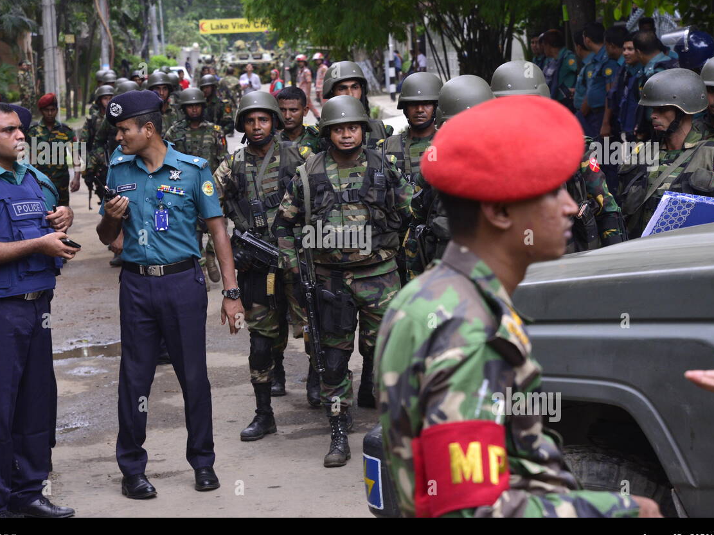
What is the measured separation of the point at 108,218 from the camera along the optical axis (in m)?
5.32

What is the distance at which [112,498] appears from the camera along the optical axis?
18.0 ft

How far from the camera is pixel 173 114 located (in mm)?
12739

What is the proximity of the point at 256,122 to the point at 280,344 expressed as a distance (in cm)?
150

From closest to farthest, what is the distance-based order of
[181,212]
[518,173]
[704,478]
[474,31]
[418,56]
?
[518,173] → [704,478] → [181,212] → [474,31] → [418,56]

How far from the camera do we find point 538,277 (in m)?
3.47

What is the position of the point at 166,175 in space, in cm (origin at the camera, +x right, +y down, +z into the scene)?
(-101, -49, 544)

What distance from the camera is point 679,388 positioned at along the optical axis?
301 cm

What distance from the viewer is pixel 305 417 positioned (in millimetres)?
6901

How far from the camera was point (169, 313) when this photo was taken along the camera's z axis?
5.38m

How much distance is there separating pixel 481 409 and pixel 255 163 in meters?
5.24

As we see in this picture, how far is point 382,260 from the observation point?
19.9 feet

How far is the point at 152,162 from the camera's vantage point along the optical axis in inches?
214

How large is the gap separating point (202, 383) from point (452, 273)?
3670 mm

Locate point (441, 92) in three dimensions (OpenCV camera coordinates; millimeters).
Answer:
(523, -1081, 6375)

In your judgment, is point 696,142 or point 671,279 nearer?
point 671,279

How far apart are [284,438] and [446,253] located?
178 inches

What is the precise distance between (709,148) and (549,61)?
7.06 meters

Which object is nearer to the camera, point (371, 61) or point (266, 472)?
point (266, 472)

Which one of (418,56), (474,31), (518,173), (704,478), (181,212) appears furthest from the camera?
(418,56)

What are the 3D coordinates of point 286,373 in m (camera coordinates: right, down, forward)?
(-0.55, 0.83, 8.09)
